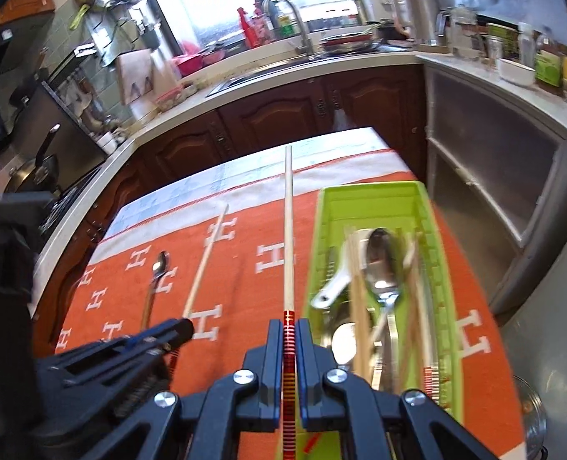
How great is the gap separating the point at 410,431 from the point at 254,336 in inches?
8.03

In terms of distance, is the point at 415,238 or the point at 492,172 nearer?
the point at 415,238

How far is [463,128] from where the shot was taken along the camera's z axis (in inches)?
22.36

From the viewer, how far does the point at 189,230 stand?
0.399m

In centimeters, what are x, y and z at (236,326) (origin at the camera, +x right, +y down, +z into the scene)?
(-4.9, 9.9, 24.7)

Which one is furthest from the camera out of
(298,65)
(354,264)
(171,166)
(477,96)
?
(171,166)

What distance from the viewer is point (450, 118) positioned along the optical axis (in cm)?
62.0

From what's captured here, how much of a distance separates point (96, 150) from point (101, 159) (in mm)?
45

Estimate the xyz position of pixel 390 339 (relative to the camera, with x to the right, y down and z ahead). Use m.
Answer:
(0.085, 0.085, 0.174)

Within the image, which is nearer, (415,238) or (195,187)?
(415,238)

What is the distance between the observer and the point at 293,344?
0.105m

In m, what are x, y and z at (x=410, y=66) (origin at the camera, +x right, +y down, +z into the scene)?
(0.425, -0.582, 0.668)

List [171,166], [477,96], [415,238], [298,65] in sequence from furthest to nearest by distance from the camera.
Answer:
[171,166] > [298,65] > [477,96] > [415,238]

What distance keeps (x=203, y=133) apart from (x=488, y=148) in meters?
0.892

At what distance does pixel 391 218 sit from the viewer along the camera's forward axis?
28.8 cm

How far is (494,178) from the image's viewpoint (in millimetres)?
484

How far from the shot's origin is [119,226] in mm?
533

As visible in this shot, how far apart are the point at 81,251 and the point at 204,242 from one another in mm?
448

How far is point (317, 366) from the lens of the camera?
0.259ft

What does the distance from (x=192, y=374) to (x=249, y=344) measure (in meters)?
0.071

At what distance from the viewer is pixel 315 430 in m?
0.060

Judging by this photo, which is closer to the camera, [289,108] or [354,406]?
[354,406]

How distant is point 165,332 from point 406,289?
20.9 cm
